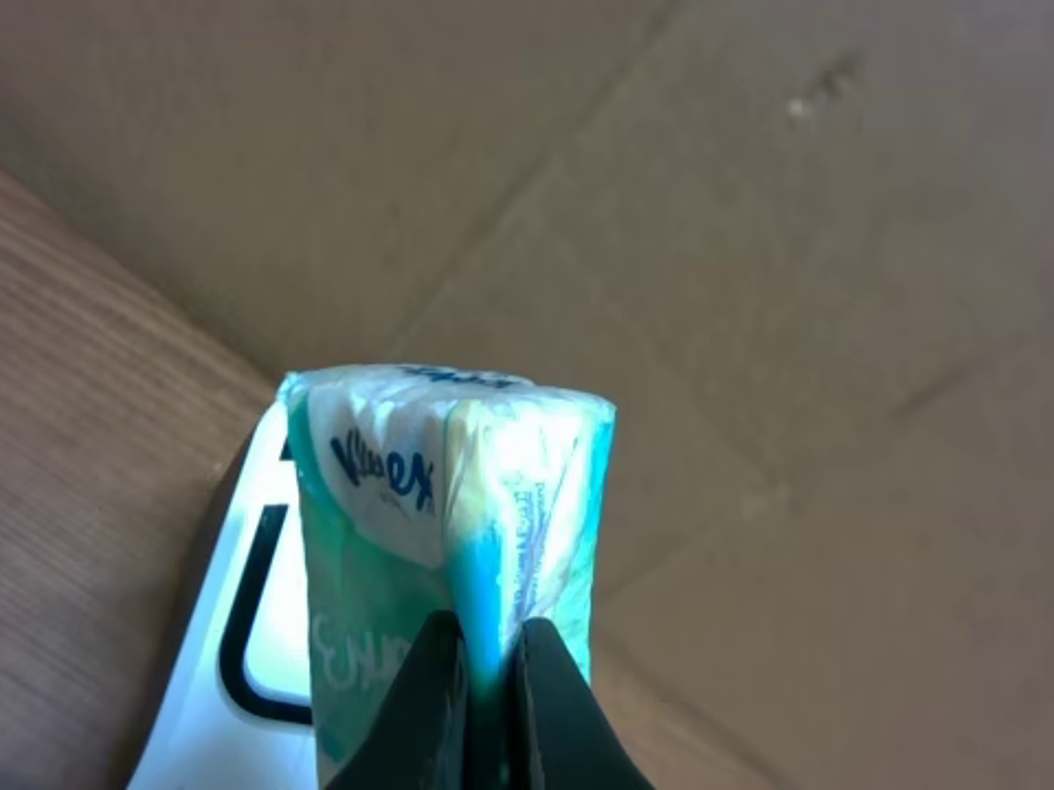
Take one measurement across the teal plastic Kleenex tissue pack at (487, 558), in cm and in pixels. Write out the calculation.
Actual size: about 4.5 cm
Endpoints: (307, 577), (596, 547)
Apparent size = sqrt((596 - 307)^2 + (577 - 547)^2) = 291 px
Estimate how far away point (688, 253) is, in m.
0.230
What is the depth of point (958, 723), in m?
0.299
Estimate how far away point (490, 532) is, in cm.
8.4
